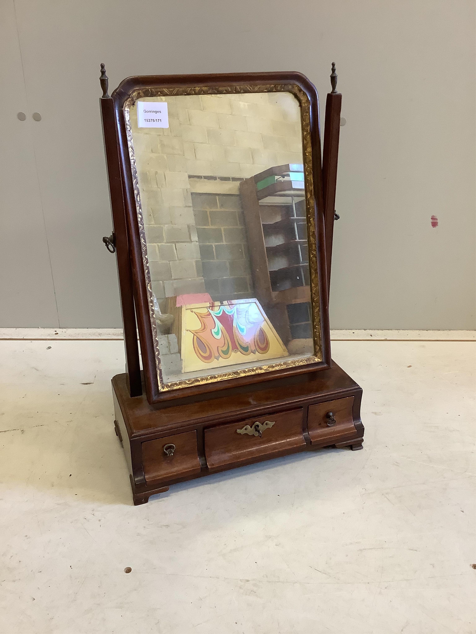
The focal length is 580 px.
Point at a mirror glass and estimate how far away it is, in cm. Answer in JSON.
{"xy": [225, 229], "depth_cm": 84.0}
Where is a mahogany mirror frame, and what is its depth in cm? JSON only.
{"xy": [133, 229], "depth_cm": 78.8}
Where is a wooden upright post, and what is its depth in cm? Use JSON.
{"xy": [119, 239], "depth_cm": 78.8}
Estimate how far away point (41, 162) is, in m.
1.153
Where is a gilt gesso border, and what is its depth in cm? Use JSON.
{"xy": [309, 218], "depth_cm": 87.2}
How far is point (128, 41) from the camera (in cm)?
105.4
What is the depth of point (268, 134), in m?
0.832
